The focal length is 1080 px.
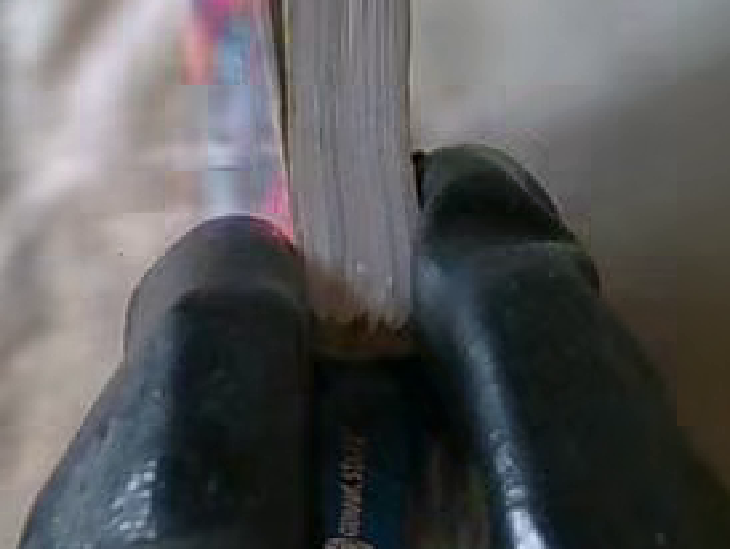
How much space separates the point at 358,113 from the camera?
8.3cm

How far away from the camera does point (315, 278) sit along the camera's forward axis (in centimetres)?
8.1

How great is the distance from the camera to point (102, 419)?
6.5 centimetres

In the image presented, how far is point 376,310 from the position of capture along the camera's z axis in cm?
8.1

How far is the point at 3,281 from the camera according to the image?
0.338 meters

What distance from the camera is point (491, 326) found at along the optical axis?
69mm

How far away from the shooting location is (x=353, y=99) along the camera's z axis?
83mm

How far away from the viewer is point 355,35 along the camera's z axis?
0.083 metres

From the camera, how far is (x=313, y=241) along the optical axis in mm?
82
